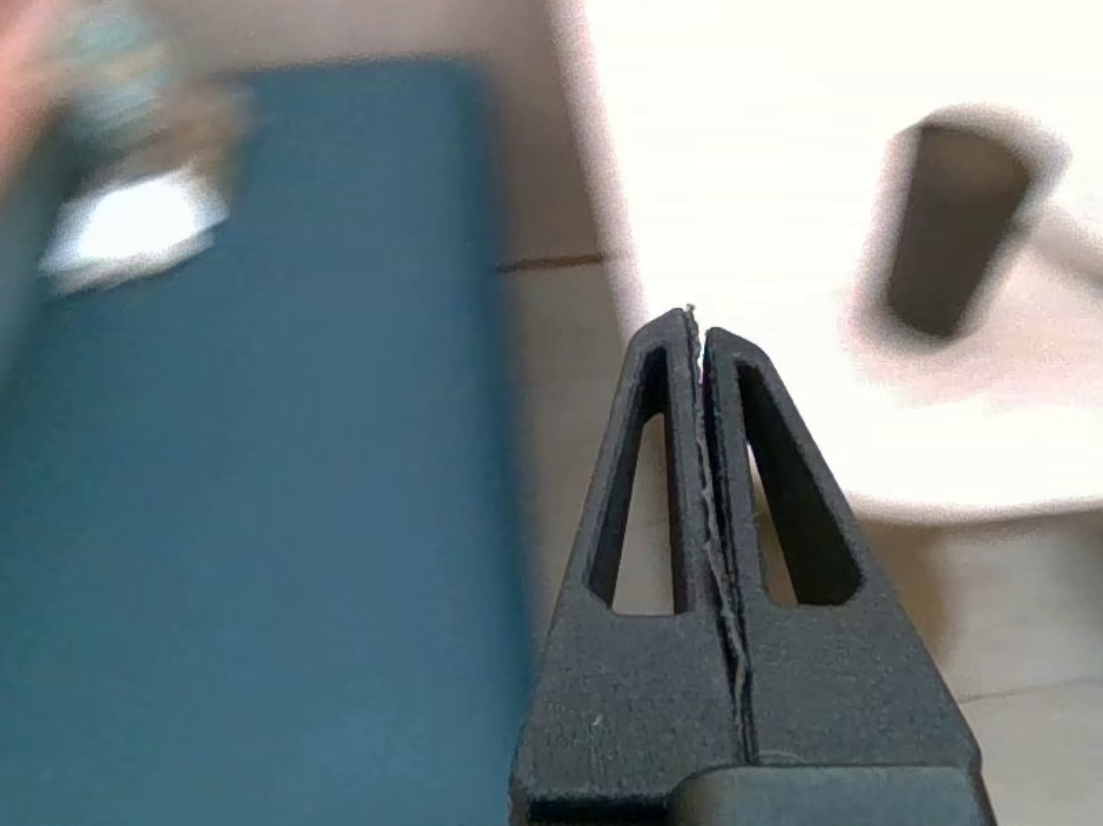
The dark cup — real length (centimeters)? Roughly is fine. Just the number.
11
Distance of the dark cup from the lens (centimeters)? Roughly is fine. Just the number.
46
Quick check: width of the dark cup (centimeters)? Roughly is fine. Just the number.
6
